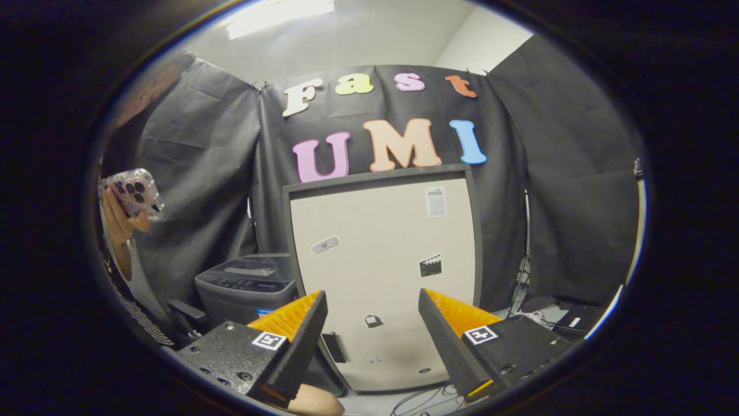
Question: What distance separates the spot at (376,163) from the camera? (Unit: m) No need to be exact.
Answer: 0.72 m

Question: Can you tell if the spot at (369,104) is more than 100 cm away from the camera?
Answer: no

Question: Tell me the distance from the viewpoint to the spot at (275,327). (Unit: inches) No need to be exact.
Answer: 3 in

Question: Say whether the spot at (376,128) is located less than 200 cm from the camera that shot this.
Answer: yes

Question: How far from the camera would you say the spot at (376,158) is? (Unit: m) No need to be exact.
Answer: 0.72 m

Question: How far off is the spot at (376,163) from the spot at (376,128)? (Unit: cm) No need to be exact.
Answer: 18 cm

